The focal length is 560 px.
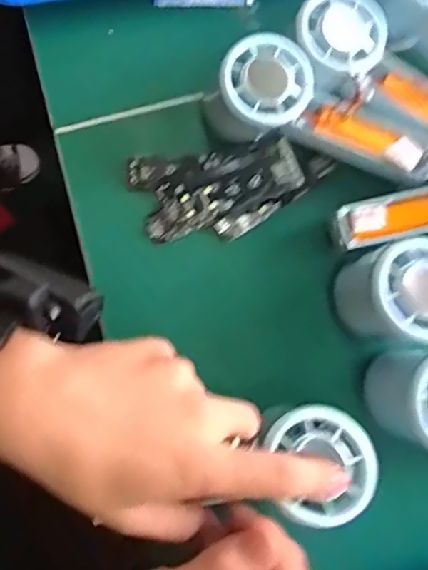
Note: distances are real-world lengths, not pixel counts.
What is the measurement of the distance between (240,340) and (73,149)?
0.604ft

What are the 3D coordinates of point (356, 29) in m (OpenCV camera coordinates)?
(0.089, -0.163, 0.353)

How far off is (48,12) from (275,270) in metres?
0.25

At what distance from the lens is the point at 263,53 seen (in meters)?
0.34

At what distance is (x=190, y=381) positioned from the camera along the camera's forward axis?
0.30 m

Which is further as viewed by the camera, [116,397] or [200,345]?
[200,345]

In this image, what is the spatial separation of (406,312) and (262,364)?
0.343ft

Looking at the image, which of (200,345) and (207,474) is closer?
(207,474)

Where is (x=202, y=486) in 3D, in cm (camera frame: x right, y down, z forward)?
(-0.8, 9.1, 27.8)

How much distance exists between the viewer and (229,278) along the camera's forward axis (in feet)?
1.37

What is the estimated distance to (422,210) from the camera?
0.37 m

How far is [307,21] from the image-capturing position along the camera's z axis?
34.5 centimetres

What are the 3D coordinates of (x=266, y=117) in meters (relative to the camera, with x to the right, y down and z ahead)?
(0.031, -0.104, 0.343)

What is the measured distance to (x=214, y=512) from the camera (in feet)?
1.08

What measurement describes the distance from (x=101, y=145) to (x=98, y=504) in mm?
243

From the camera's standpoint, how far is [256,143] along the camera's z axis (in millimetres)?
379

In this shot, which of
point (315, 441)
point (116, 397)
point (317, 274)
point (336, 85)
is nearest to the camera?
point (116, 397)

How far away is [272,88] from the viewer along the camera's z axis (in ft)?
1.11

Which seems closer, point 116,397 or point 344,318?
point 116,397

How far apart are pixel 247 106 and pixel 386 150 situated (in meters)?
0.10

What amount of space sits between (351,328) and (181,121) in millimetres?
182

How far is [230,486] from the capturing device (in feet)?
0.92

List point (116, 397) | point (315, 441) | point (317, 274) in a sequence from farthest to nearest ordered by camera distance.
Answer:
point (317, 274) → point (315, 441) → point (116, 397)
